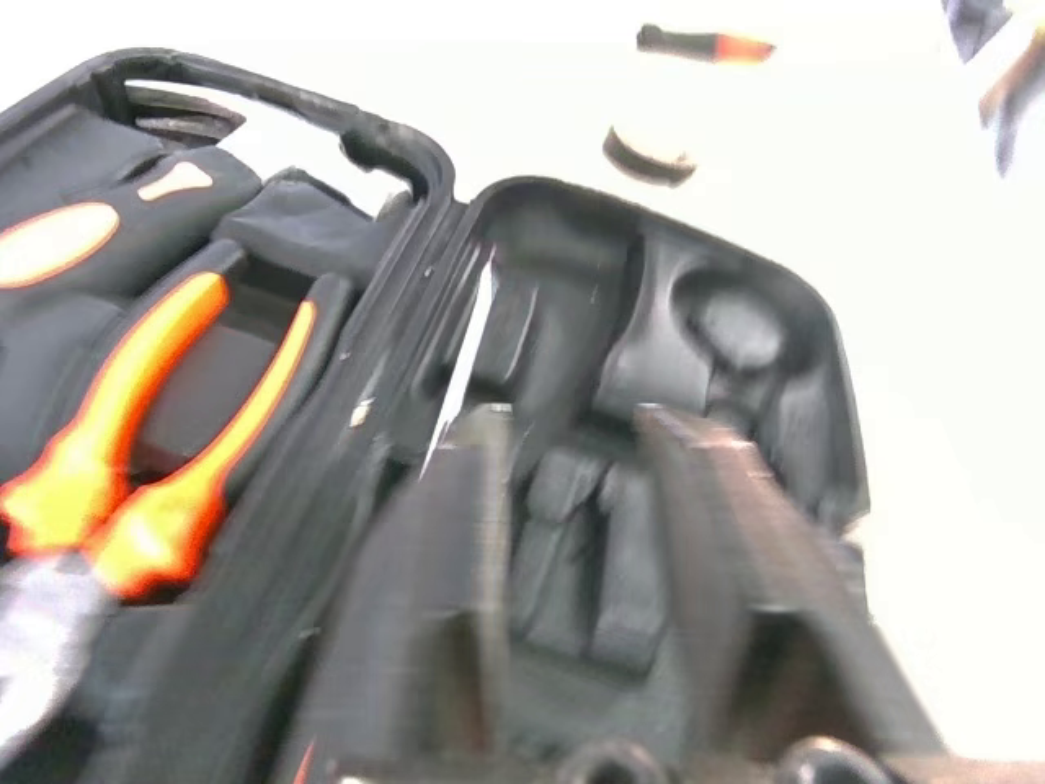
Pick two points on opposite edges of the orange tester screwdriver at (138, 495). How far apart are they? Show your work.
Actual span ~ 4.2 cm
Edge pixels: (58, 432), (205, 549)
Span in pixels = sqrt((205 - 58)**2 + (549 - 432)**2) = 188 px
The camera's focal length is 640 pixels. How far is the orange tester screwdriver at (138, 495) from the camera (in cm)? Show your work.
Distance = focal length * actual span / span in pixels = 640 * 4.2 / 188 = 14.3 cm
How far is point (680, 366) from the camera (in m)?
0.19
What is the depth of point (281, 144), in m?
0.22
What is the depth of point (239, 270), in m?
0.18
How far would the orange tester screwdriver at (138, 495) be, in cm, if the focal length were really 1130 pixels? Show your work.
Distance = focal length * actual span / span in pixels = 1130 * 4.2 / 188 = 25.2 cm
